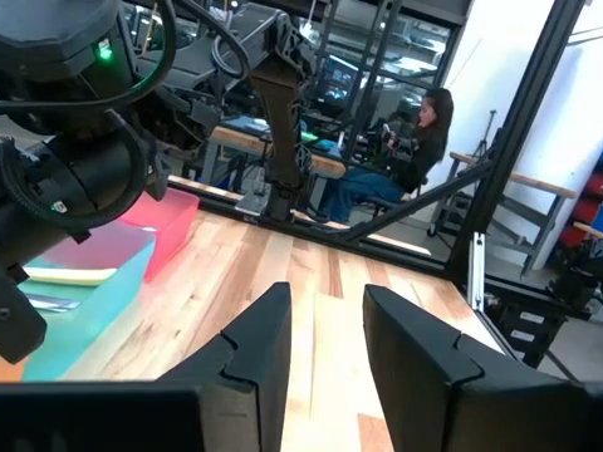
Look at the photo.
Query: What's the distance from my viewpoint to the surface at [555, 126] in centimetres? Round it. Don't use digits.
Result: three hundred forty-eight centimetres
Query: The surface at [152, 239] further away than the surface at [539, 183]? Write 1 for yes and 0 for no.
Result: 0
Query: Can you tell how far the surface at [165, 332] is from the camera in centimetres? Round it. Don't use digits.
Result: thirty-nine centimetres
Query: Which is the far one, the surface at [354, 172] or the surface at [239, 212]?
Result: the surface at [354, 172]
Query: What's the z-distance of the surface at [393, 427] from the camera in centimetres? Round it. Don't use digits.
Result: eight centimetres
